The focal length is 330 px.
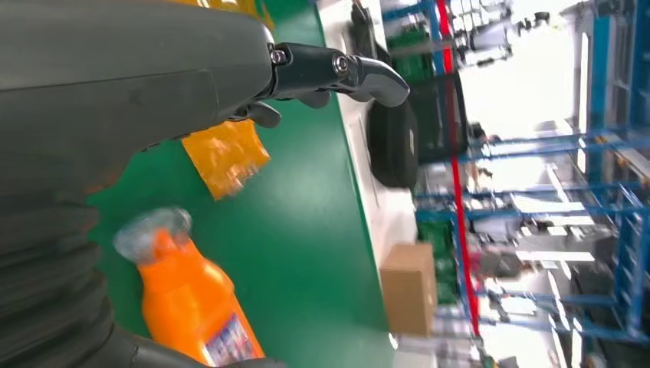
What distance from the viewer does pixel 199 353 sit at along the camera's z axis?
0.841ft
